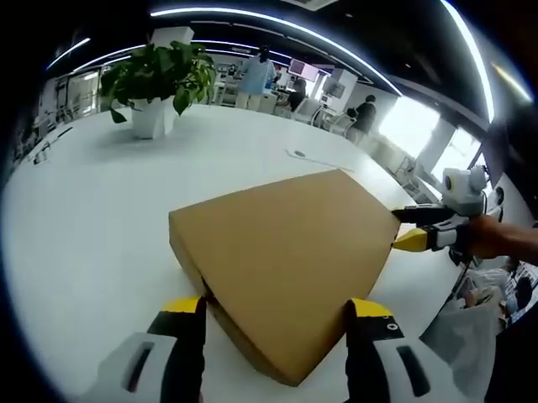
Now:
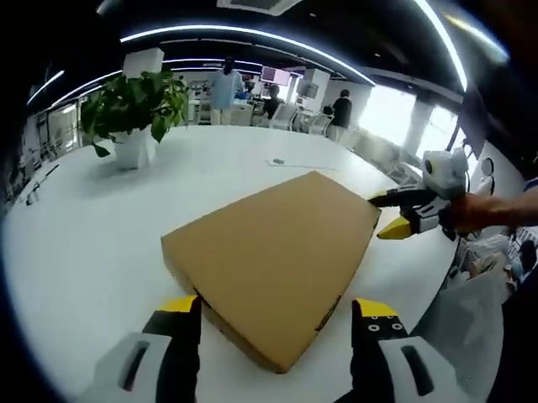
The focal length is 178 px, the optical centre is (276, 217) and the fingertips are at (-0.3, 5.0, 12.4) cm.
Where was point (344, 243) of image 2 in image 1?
[362, 249]
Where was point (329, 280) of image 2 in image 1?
[345, 286]
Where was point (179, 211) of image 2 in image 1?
[192, 190]
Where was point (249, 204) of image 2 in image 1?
[267, 192]
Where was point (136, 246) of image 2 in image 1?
[142, 220]
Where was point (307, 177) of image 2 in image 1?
[330, 174]
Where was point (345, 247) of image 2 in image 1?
[364, 253]
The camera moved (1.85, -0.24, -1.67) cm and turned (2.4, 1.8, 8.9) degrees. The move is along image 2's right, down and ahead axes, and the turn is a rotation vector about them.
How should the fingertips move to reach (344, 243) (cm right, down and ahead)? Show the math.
Same point in image 1: (362, 249)
Lens distortion: too large to triangulate
Depth ≈ 18.7 cm
Right of the camera ≈ 7.5 cm
Down from the camera ≈ 2.8 cm
From the fingertips = (right, down, depth) - fingertips = (7.5, 2.8, 18.7) - (-0.3, 5.0, 12.4) = (7.8, -2.2, 6.3) cm
Would the fingertips close on that exact spot? no
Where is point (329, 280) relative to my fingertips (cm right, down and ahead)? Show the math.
Same point in image 1: (345, 286)
Lens distortion: too large to triangulate
Depth ≈ 14.0 cm
Right of the camera ≈ 4.5 cm
Down from the camera ≈ 5.4 cm
From the fingertips = (right, down, depth) - fingertips = (4.5, 5.4, 14.0) - (-0.3, 5.0, 12.4) = (4.8, 0.4, 1.6) cm
Would the fingertips close on that exact spot? no
